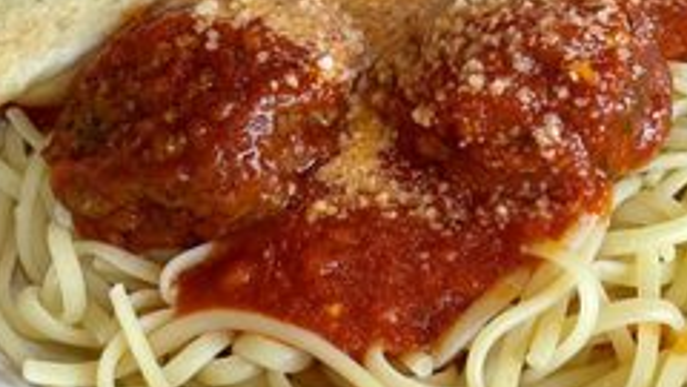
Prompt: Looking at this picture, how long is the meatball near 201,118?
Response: I'd guess 6.2 centimeters.

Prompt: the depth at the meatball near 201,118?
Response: The meatball near 201,118 sits about 37.4 centimeters away.

